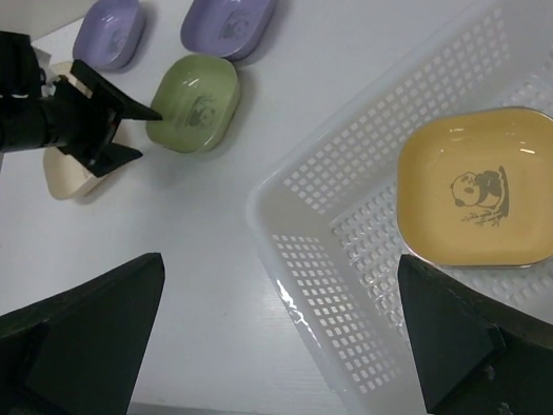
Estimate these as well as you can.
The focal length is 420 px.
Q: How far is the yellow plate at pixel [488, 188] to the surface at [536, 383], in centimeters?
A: My estimate is 34.6 cm.
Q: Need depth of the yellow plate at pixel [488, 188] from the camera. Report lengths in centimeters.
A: It's roughly 36.8 cm from the lens.
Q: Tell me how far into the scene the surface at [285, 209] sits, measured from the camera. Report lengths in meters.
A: About 0.418 m.
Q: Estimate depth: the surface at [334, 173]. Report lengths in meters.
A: 0.421 m or so.
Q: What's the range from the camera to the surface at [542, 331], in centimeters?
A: It's about 7.6 cm away.
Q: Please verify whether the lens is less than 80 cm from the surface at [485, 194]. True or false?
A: True.
